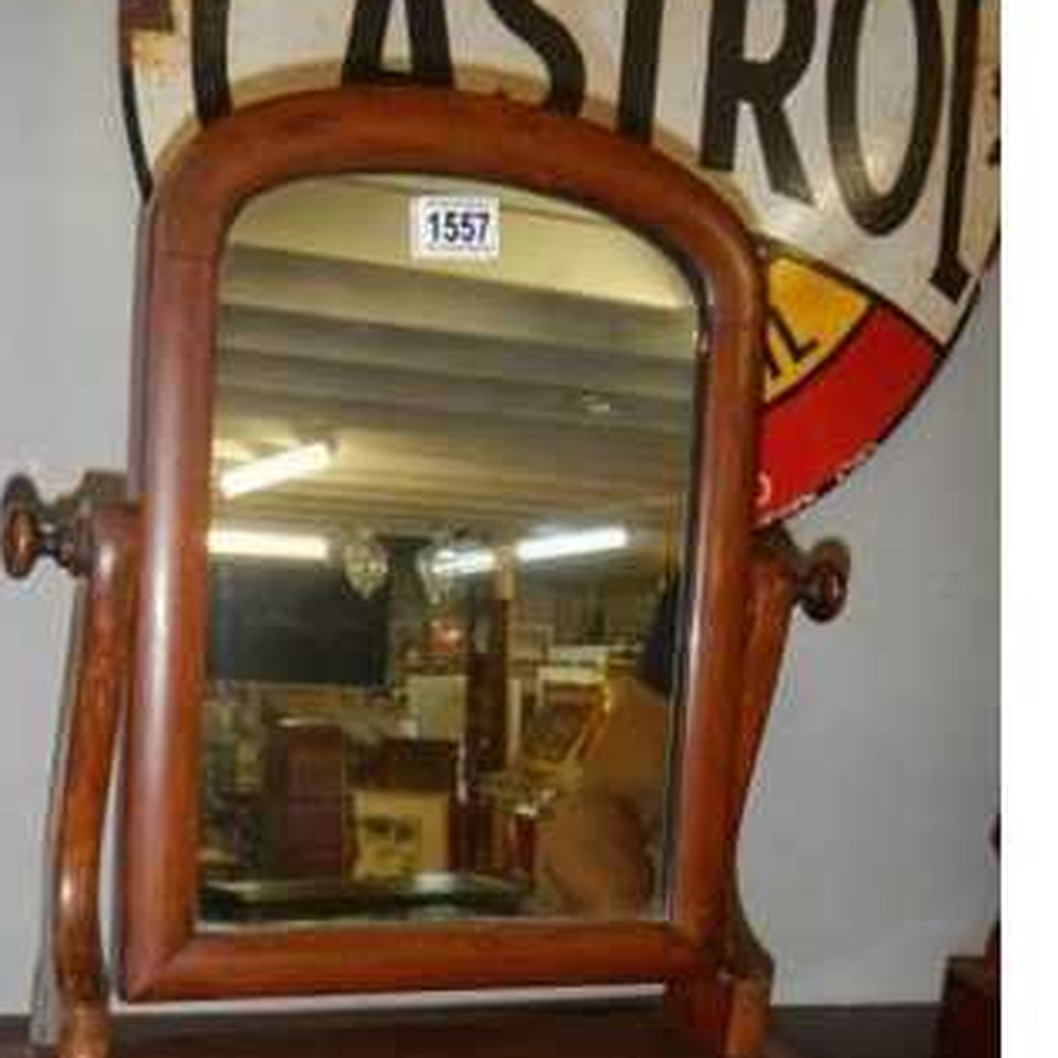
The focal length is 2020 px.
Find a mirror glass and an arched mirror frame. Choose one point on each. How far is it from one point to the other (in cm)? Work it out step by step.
Mirror glass: at (440, 557), depth ≈ 99.4 cm
Arched mirror frame: at (185, 517), depth ≈ 91.1 cm
Gap across the image ≈ 11.8 cm
Depth gap = 99.4 - 91.1 = 8.3 cm
Distance = √(gap across the image² + depth gap²) = √(11.8² + 8.3²) = 14.4 cm
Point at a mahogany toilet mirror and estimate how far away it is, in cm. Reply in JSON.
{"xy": [416, 771], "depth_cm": 99.7}
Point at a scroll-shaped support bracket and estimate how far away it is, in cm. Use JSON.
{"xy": [82, 761], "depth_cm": 91.4}
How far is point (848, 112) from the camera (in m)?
1.199
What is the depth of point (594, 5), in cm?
113.2
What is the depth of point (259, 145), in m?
0.923
